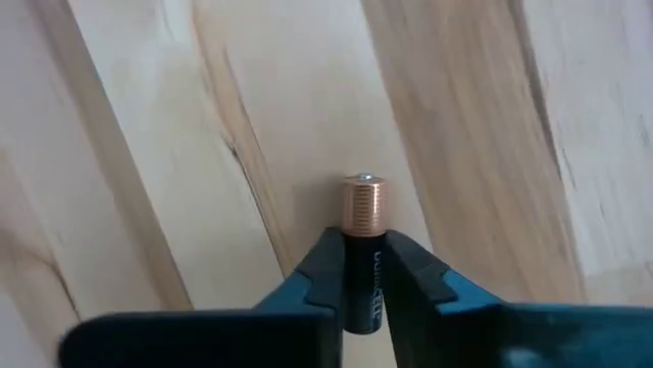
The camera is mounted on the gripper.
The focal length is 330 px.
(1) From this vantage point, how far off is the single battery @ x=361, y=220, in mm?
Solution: 90
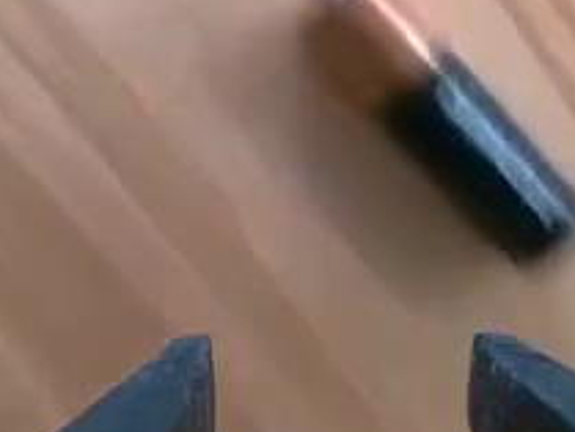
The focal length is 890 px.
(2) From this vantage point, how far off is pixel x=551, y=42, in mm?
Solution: 134
